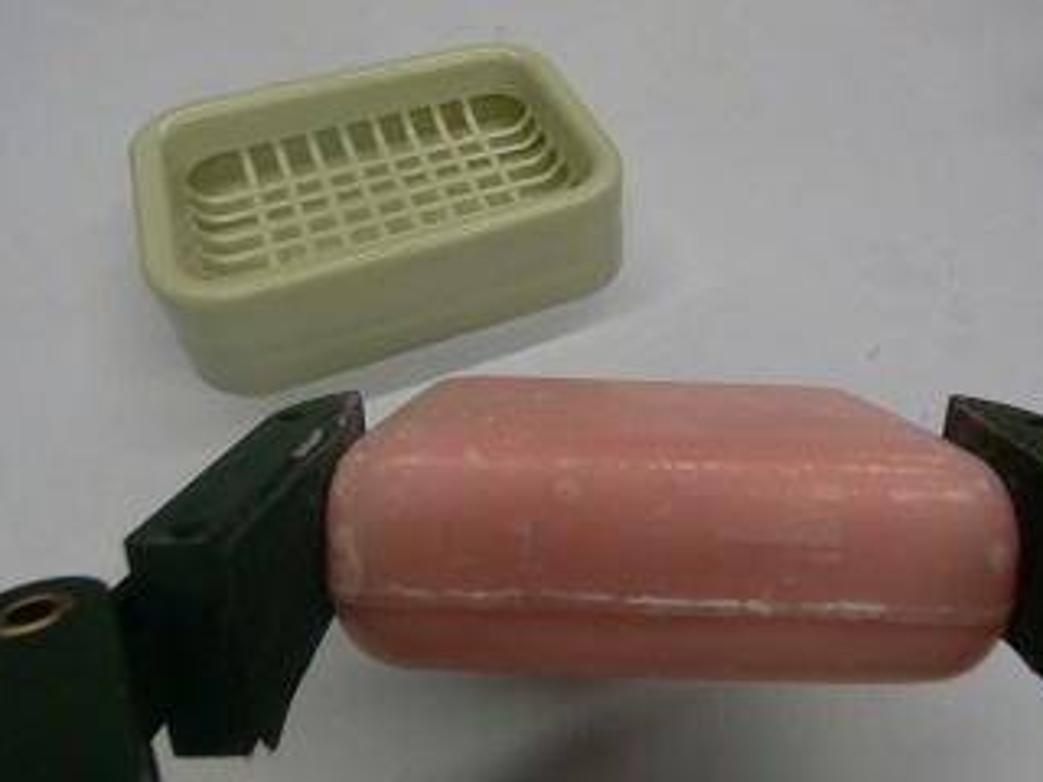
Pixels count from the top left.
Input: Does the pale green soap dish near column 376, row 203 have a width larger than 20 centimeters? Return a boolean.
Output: False
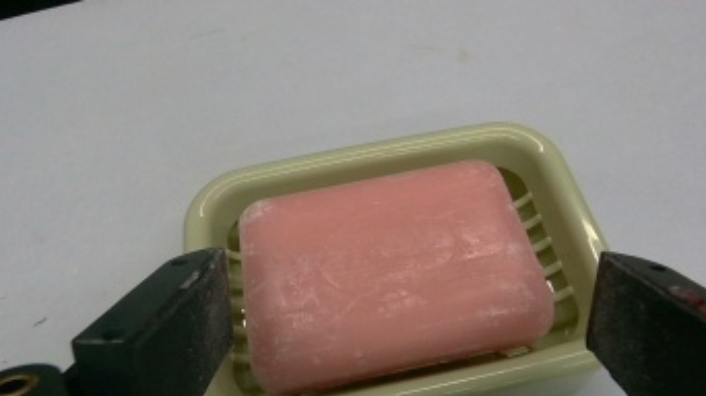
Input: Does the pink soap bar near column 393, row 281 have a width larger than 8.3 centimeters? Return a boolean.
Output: False
